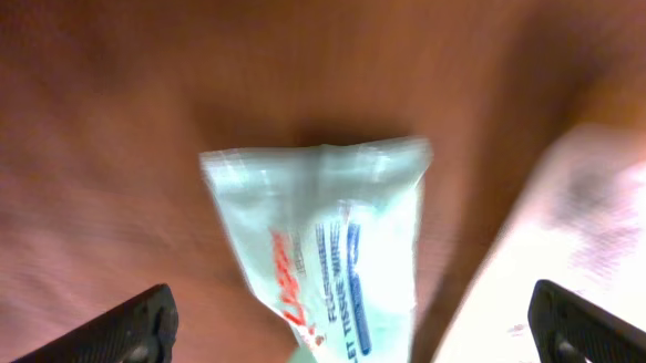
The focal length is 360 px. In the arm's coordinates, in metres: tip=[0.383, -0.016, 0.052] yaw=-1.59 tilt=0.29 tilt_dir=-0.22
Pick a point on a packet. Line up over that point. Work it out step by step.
Packet: at (318, 204)
Going straight down, the gripper lands at: (349, 266)
Error right in the picture: about -0.009 m
Error up in the picture: about 0.020 m
Picture right, in the arm's axes = (cos(yaw), sin(yaw)) = (cos(-1.59), sin(-1.59)) = (-0.019, -1.000)
Picture up, in the arm's axes = (-sin(yaw), cos(yaw)) = (1.000, -0.019)
Move = error right * picture right + error up * picture up = -0.009 * (-0.019, -1.000) + 0.020 * (1.000, -0.019) = (0.020, 0.009) m
Target = tip + move = (0.383, -0.016) + (0.020, 0.009) = (0.403, -0.007) m
Distance to move = sqrt(0.020^2 + 0.009^2) = 0.022 m
Lined up already (within 0.02 m)? 0.022 >= 0.02, so no
